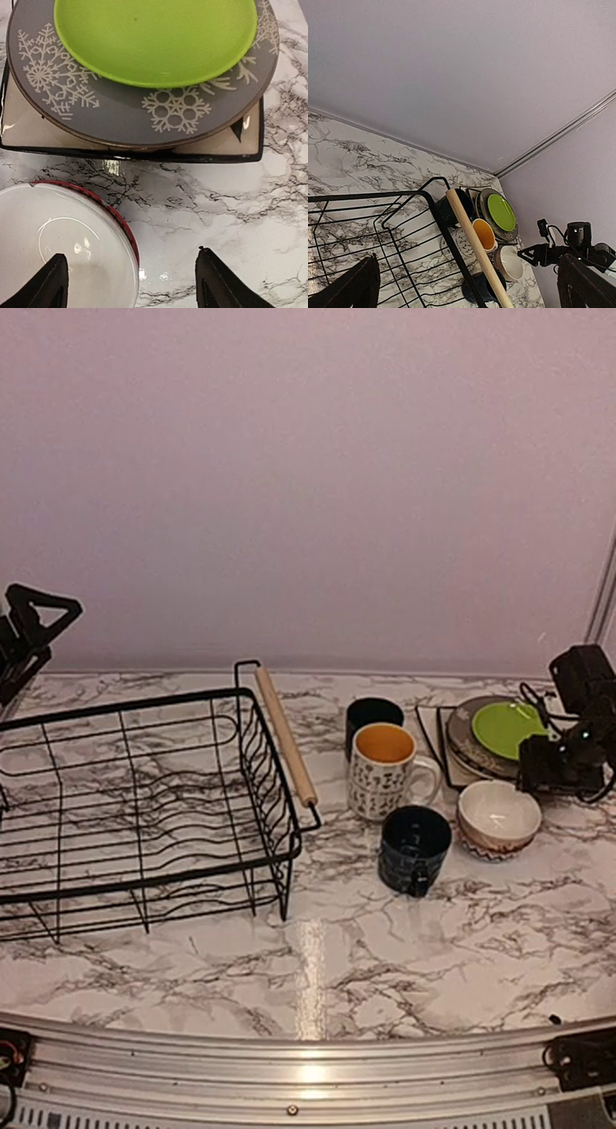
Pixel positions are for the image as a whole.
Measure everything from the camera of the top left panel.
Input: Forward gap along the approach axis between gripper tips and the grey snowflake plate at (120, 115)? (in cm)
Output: Around 7 cm.
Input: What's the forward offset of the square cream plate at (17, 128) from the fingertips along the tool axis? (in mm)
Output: Around 89 mm.
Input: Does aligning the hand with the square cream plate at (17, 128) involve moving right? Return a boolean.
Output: False
